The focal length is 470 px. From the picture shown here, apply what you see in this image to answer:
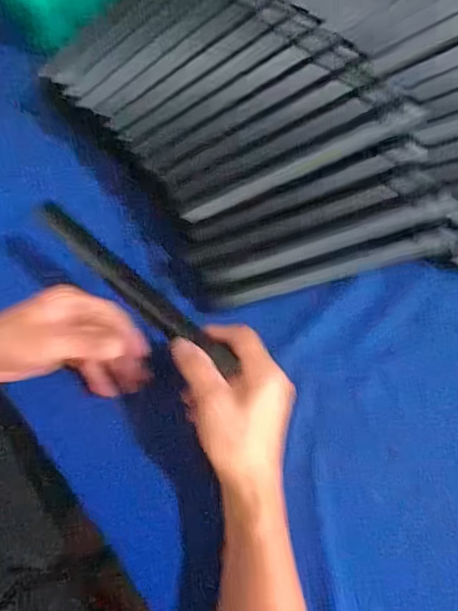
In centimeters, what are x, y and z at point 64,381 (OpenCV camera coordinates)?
(-15.0, 7.4, 43.7)

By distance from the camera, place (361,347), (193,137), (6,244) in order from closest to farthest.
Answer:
(361,347) < (193,137) < (6,244)

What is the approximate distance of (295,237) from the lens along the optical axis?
0.475 metres

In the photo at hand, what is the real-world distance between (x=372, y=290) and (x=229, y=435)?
0.746 ft

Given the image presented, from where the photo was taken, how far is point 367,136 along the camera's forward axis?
0.481 m

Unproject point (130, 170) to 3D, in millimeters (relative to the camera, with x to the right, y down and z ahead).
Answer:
(-101, -134, 521)

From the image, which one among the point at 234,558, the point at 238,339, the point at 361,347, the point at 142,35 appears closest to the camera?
the point at 234,558

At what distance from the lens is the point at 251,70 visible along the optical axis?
1.789ft

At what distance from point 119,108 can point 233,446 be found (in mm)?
407

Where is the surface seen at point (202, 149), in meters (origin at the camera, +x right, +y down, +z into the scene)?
(-0.025, -0.153, 0.508)

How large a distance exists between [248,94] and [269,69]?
0.038m

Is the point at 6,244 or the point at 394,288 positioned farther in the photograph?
the point at 6,244

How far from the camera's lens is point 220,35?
57.6 cm

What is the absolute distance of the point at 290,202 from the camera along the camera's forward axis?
19.00 inches

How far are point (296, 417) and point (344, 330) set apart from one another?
0.099m

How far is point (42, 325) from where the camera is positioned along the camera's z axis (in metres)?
0.392

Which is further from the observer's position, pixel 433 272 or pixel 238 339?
pixel 433 272

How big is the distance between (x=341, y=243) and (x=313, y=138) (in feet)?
0.366

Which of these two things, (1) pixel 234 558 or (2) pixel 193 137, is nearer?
(1) pixel 234 558

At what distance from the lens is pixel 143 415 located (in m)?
0.429

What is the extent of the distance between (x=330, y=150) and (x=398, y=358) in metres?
0.214

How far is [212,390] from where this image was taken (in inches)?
13.54

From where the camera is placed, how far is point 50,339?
38.8 centimetres
